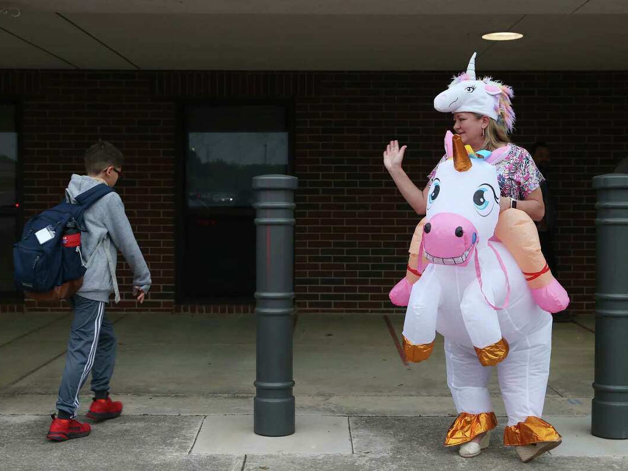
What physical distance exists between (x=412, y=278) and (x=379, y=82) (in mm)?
5082

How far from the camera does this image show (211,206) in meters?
8.84

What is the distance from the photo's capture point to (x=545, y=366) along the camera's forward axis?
3914 millimetres

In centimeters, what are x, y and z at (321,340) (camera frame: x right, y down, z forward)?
(7, 97, 733)

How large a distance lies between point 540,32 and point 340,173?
278 centimetres

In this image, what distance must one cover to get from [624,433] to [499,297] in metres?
1.29

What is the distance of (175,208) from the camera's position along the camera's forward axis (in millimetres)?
8765

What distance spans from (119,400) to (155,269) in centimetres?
359

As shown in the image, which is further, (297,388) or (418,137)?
(418,137)

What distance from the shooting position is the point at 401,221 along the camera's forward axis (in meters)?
8.75

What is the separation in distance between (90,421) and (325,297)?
14.3 ft

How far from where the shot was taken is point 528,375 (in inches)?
154

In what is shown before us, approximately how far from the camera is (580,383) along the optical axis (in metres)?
5.68

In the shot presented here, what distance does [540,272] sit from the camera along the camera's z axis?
3.73m

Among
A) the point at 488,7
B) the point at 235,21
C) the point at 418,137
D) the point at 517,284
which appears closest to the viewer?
the point at 517,284

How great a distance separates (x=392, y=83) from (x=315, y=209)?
5.30 ft

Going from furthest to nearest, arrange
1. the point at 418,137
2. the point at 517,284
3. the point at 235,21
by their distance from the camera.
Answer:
the point at 418,137 > the point at 235,21 > the point at 517,284

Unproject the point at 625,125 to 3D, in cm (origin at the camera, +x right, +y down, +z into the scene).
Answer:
(344, -122, 870)

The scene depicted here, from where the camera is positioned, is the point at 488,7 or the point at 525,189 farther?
the point at 488,7

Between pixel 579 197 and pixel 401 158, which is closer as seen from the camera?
pixel 401 158

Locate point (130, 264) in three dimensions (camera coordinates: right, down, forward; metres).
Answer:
(-1.04, 0.17, 4.49)

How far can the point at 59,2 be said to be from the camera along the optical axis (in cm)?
525

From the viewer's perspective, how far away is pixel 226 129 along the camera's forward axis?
28.9ft
